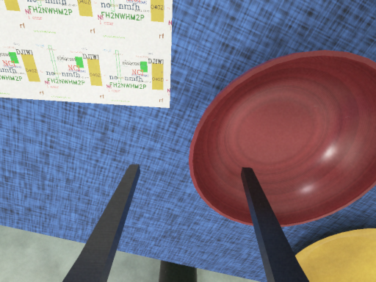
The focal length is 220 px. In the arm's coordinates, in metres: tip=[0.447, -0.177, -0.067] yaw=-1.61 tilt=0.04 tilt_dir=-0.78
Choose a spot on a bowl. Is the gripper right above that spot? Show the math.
Bowl: pixel (290, 137)
Spot straight below the gripper: (190, 149)
Error right in the image ~ 0.095 m
Error up in the image ~ -0.012 m, after correcting for the viewing angle (in raw pixels, the point is above the landing spot)
Image right, in the arm's axes = (cos(yaw), sin(yaw)) = (cos(-1.61), sin(-1.61)) = (-0.039, -0.999)
Image up, in the arm's axes = (-sin(yaw), cos(yaw)) = (0.999, -0.039)
Move = error right * image right + error up * image up = 0.095 * (-0.039, -0.999) + (-0.012) * (0.999, -0.039) = (-0.016, -0.094) m
Target = tip + move = (0.447, -0.177) + (-0.016, -0.094) = (0.431, -0.271) m
Length of the move = sqrt((-0.016)**2 + (-0.094)**2) = 0.095 m
Lined up (within 0.02 m)? 0.095 >= 0.02, so no
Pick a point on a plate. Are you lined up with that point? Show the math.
Plate: pixel (342, 257)
Spot straight below the gripper: (190, 149)
Error right in the image ~ 0.218 m
Error up in the image ~ -0.209 m
Image right, in the arm's axes = (cos(yaw), sin(yaw)) = (cos(-1.61), sin(-1.61)) = (-0.039, -0.999)
Image up, in the arm's axes = (-sin(yaw), cos(yaw)) = (0.999, -0.039)
Move = error right * image right + error up * image up = 0.218 * (-0.039, -0.999) + (-0.209) * (0.999, -0.039) = (-0.217, -0.210) m
Target = tip + move = (0.447, -0.177) + (-0.217, -0.210) = (0.230, -0.387) m
Length of the move = sqrt((-0.217)**2 + (-0.210)**2) = 0.302 m
Lined up (within 0.02 m)? 0.302 >= 0.02, so no
